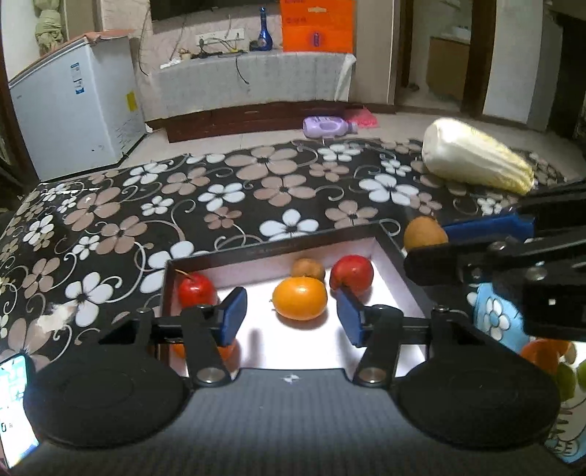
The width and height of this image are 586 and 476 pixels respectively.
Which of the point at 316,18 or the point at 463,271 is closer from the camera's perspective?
the point at 463,271

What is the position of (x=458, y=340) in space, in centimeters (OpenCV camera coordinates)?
(5.4, 3.6, 7.3)

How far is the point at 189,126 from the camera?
1.576m

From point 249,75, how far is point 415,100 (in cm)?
183.3

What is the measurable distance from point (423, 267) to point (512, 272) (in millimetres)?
44

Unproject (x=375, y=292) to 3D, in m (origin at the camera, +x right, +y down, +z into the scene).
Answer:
(0.068, 0.051, 0.214)

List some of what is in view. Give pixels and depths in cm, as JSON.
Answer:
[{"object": "blue floral plate", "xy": [494, 319], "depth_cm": 17.3}, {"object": "brown fruit", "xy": [308, 269], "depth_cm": 20.6}, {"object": "napa cabbage", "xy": [476, 157], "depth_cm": 29.6}, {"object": "dark-rimmed box", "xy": [275, 244], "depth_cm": 20.8}, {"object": "orange", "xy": [299, 298], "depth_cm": 18.0}, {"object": "white freezer", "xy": [73, 103], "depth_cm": 109.3}]

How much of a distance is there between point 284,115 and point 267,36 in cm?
57.9

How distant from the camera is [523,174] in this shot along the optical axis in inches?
11.74

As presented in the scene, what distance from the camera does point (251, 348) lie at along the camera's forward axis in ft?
0.593

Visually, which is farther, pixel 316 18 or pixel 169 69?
pixel 169 69

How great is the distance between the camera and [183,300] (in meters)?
0.187

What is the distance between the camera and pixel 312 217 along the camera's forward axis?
294 mm

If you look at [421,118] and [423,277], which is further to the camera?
[421,118]

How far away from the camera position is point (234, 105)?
59.20 inches

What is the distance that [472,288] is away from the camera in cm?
20.9

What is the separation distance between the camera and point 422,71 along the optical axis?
273.6 centimetres

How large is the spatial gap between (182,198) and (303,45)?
143.8 centimetres
